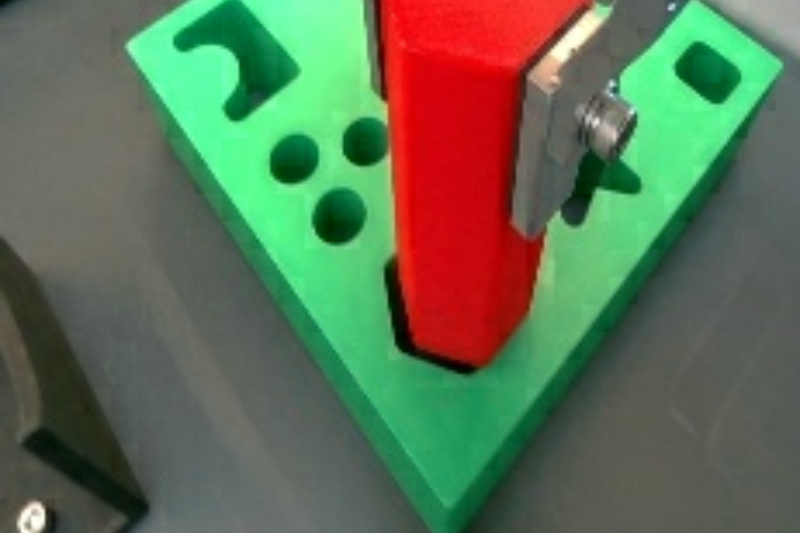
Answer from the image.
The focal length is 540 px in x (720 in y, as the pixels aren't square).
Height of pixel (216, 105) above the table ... 4.9 cm
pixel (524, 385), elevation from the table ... 4.9 cm
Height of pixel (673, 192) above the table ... 4.9 cm
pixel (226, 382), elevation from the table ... 0.0 cm
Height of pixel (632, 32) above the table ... 16.1 cm
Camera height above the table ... 22.9 cm
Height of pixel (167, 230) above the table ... 0.0 cm
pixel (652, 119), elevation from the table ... 4.9 cm
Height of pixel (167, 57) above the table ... 4.8 cm
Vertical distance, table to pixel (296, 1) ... 4.9 cm
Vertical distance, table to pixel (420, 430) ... 5.0 cm
